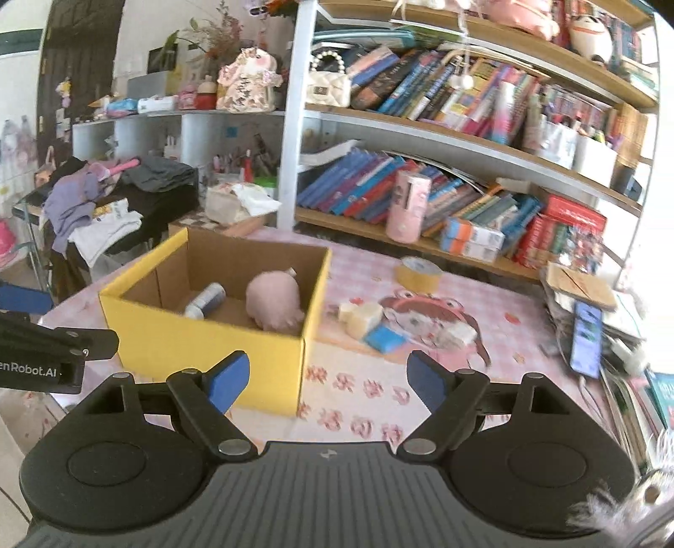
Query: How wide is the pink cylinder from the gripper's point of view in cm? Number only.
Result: 8.2
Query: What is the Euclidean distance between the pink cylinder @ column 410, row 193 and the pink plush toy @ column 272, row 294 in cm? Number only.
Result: 41.9
